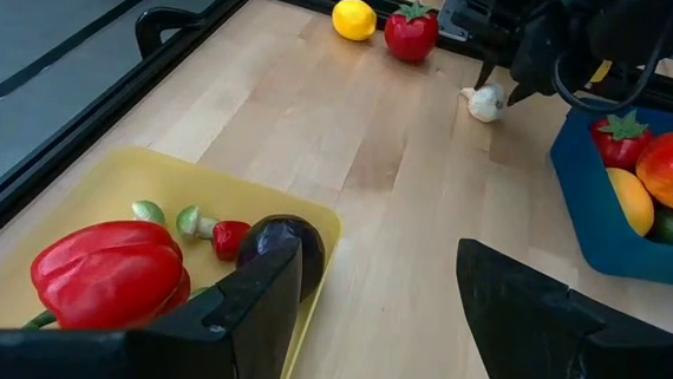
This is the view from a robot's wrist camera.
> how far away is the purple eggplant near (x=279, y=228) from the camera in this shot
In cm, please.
27.0 centimeters
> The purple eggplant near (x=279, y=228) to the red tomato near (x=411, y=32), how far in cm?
33.8 centimeters
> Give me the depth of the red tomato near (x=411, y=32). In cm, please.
48.2 centimeters
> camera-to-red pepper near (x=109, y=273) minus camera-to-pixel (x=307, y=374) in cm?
-4.6 centimeters
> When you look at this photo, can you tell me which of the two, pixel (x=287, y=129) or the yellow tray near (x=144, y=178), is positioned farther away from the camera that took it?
pixel (x=287, y=129)
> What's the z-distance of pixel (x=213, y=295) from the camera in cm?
7.1 centimeters
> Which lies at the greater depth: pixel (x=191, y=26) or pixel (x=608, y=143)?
pixel (x=191, y=26)
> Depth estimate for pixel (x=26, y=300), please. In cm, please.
27.9 centimeters
